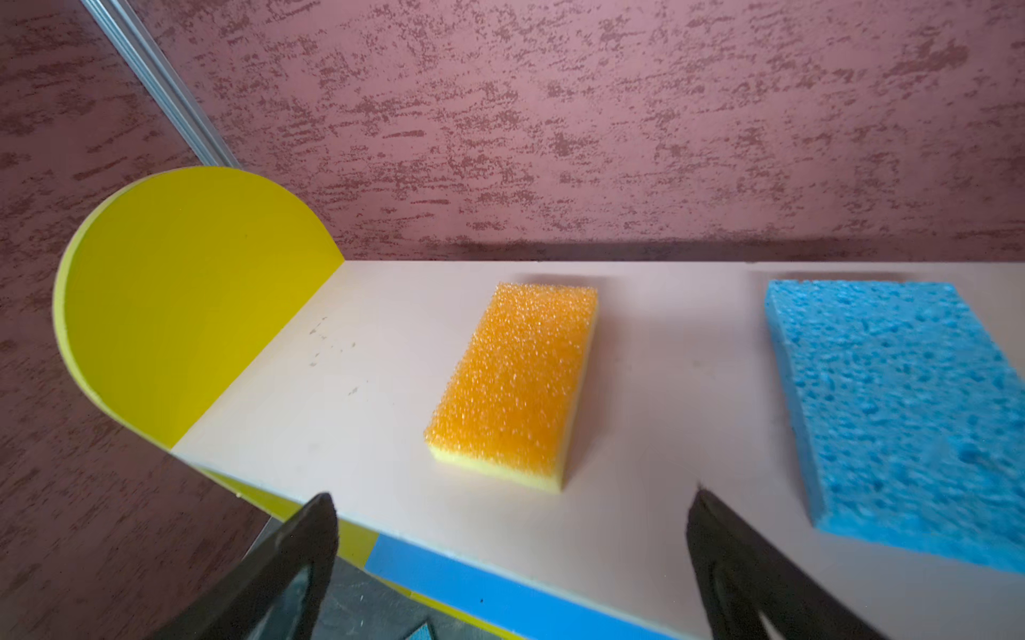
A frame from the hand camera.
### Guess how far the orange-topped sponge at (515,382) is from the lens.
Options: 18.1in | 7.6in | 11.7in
7.6in

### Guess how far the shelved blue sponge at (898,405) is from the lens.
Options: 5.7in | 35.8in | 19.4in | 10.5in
5.7in

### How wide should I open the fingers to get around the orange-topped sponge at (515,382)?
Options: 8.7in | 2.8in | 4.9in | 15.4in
2.8in

